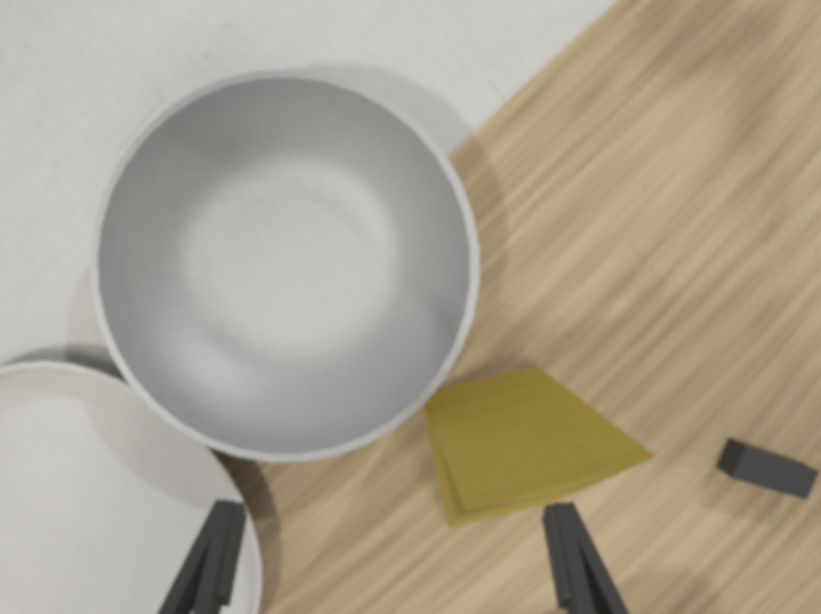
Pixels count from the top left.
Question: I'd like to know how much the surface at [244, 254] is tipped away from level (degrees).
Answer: 0

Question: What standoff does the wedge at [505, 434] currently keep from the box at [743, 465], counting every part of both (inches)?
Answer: 3.2

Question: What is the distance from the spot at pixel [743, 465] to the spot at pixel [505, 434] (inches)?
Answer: 5.7

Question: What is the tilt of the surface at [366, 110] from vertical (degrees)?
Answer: 26

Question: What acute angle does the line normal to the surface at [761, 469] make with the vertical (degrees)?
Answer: 0

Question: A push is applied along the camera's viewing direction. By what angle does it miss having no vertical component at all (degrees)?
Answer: 81

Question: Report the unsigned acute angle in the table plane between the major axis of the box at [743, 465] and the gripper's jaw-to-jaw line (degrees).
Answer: 20

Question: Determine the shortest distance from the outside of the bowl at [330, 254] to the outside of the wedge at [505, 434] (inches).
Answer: 0.2

